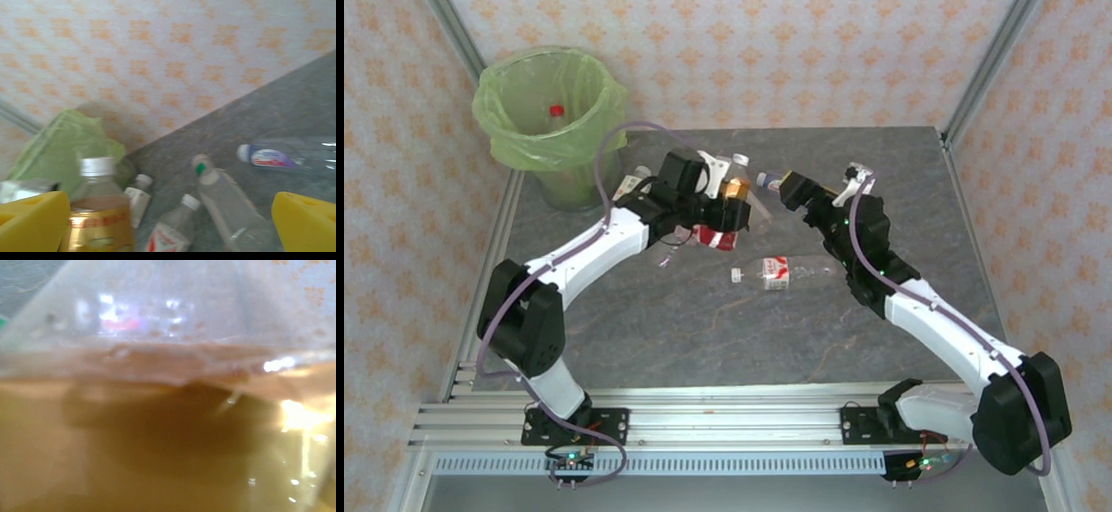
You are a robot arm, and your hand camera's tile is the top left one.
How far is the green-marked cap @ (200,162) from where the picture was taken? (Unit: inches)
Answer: 16.6 inches
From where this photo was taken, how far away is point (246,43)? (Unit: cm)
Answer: 44.2 centimetres
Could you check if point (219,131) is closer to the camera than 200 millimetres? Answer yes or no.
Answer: no
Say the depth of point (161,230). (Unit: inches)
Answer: 14.1 inches
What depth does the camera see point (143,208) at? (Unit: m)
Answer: 0.507 metres
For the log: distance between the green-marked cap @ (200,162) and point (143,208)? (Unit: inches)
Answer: 7.9 inches
